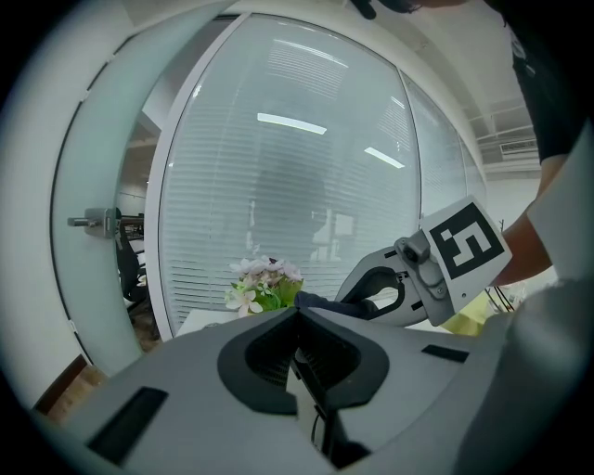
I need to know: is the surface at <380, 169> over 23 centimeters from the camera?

yes

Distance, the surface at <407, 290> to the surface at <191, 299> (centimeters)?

about 53.8 centimeters

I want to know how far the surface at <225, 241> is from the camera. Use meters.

about 0.382 meters

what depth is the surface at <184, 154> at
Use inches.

about 12.5 inches

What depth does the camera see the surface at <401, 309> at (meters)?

about 0.121 meters

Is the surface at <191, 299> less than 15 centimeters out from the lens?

no

